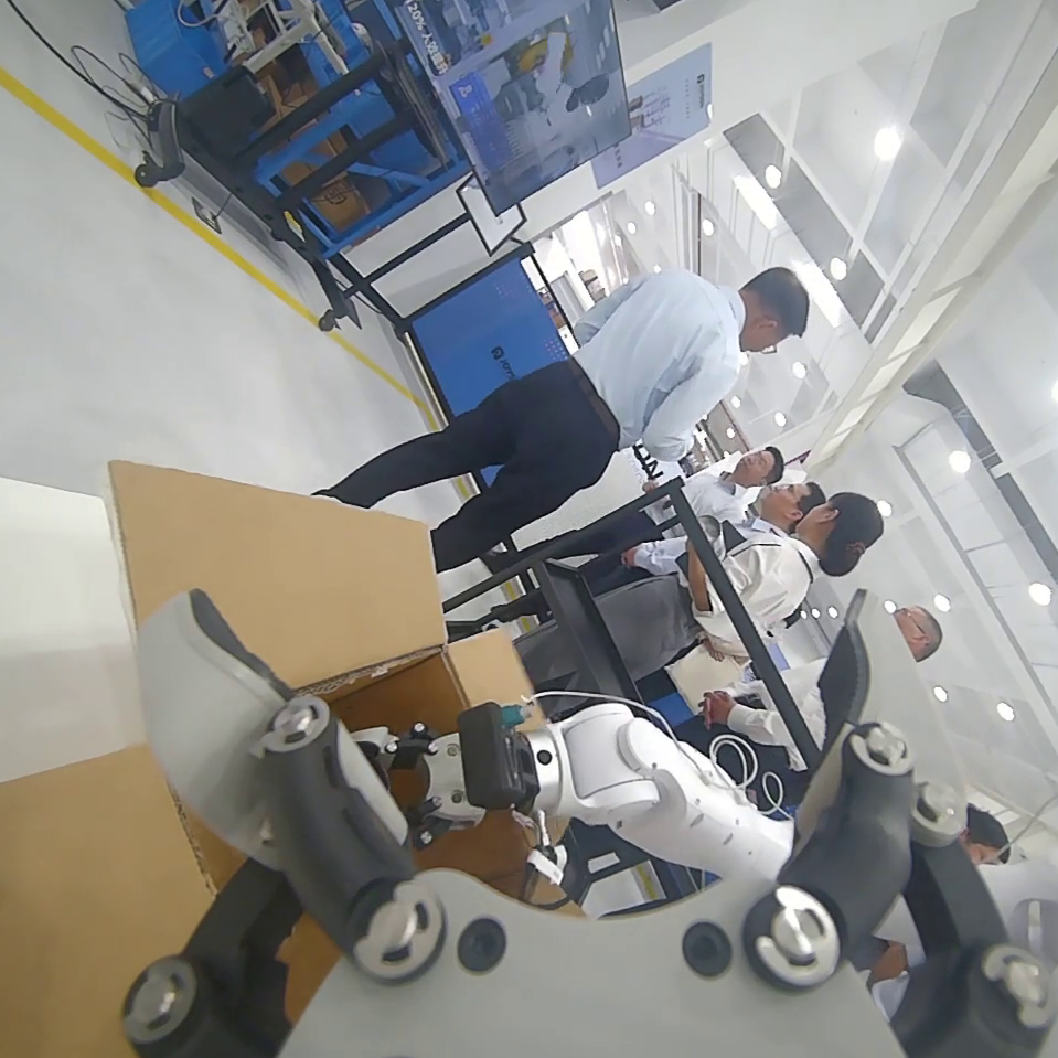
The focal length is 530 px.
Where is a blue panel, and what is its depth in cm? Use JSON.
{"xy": [485, 353], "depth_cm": 346.7}
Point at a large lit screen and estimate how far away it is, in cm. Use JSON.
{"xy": [538, 82], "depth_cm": 210.6}
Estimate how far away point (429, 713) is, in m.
0.509
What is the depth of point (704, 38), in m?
2.667
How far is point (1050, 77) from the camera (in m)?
3.155
